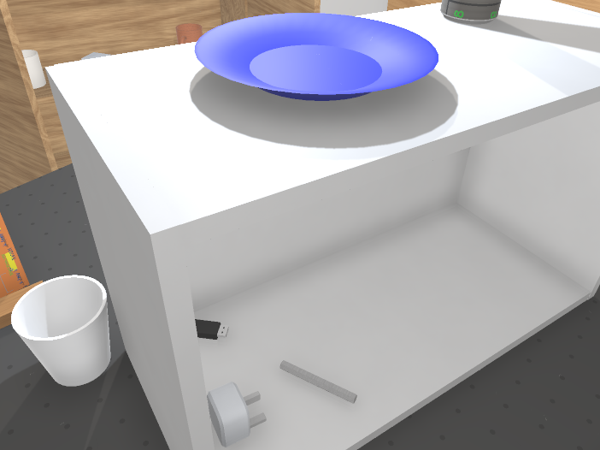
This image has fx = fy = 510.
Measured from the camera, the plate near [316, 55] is 37.2cm away.
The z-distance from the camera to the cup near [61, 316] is 51.7cm.
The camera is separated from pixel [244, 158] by 25.8cm.
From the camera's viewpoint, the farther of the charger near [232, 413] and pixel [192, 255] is pixel [192, 255].
